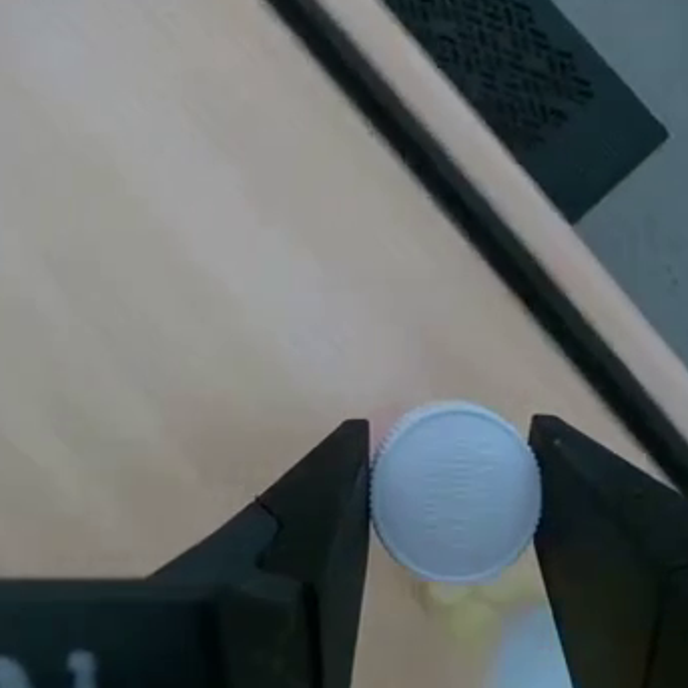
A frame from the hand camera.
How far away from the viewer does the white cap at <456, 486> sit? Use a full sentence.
The depth of the white cap at <456, 486> is 9.3 centimetres.
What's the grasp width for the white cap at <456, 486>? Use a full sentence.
The white cap at <456, 486> has a width of 2.4 centimetres.
